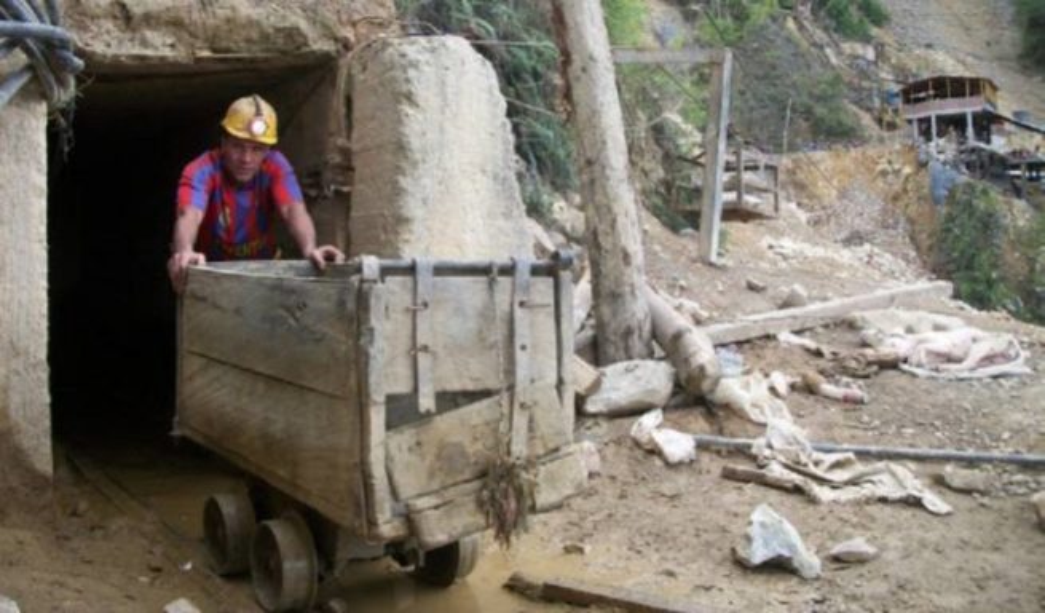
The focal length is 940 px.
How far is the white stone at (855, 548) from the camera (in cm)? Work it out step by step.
Opposite edges: (827, 554), (878, 551)
Actual size ≈ 23.8 cm
Size in pixels = sqrt((878 - 827)^2 + (554 - 551)^2) = 51 px
Depth = focal length * actual size / size in pixels = 940 * 23.8 / 51 = 438.7 cm
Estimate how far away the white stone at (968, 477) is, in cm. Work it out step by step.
Opposite edges: (938, 476), (991, 484)
Actual size ≈ 29.6 cm
Size in pixels = sqrt((991 - 938)^2 + (484 - 476)^2) = 54 px
Depth = focal length * actual size / size in pixels = 940 * 29.6 / 54 = 515.3 cm
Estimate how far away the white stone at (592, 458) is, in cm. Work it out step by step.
Opposite edges: (586, 440), (598, 475)
Actual size ≈ 21.5 cm
Size in pixels = sqrt((598 - 586)^2 + (475 - 440)^2) = 37 px
Depth = focal length * actual size / size in pixels = 940 * 21.5 / 37 = 546.2 cm
